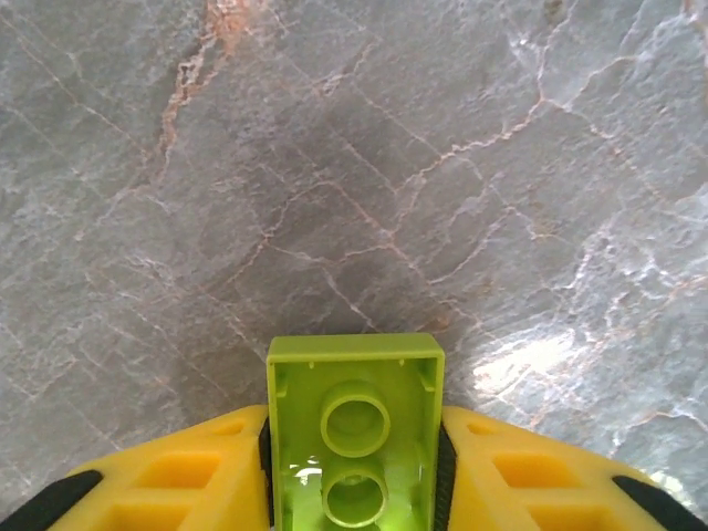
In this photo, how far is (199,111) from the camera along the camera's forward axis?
79mm

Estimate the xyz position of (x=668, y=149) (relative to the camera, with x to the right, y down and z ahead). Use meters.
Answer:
(0.065, -0.024, 0.088)

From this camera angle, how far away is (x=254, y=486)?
0.239 feet

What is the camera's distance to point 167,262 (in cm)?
8.4

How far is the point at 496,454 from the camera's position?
6.9 cm

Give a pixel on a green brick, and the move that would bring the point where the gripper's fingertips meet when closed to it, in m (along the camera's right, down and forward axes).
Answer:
(354, 426), offset (0.000, -0.003, -0.008)

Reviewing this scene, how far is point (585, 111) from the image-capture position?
8.5 centimetres

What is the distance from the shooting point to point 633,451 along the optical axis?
0.103 metres

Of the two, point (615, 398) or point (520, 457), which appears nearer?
point (520, 457)

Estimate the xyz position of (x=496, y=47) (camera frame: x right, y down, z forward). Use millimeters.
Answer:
(28, -41, 81)

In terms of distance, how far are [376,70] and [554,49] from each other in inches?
1.35

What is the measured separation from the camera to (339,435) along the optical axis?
0.278ft

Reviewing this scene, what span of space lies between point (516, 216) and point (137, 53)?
0.253 feet

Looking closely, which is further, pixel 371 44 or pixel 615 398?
pixel 615 398

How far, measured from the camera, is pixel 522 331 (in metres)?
0.094

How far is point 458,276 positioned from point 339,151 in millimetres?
35

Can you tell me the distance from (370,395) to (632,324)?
6.2 cm
